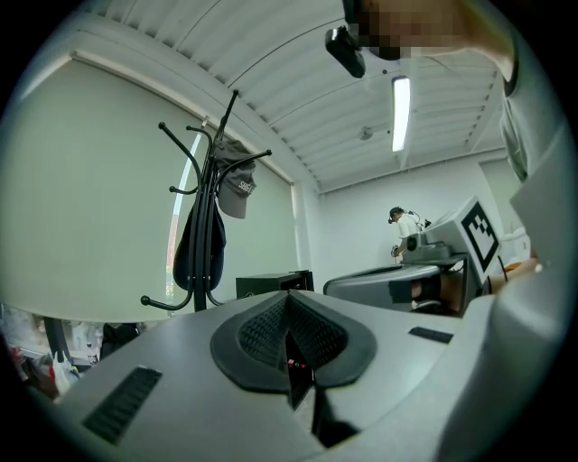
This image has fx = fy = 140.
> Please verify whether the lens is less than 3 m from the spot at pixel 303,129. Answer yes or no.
Yes.
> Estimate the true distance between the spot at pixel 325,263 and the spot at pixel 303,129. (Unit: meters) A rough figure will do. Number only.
2.5
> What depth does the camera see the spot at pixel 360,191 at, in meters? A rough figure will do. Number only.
2.9
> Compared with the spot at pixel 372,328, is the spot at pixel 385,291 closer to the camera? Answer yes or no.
No.
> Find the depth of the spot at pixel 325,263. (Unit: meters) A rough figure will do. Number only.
2.7
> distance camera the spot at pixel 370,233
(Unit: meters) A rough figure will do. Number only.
2.6
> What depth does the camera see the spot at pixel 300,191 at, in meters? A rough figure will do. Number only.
2.5
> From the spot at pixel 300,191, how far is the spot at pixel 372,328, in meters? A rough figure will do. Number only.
2.6
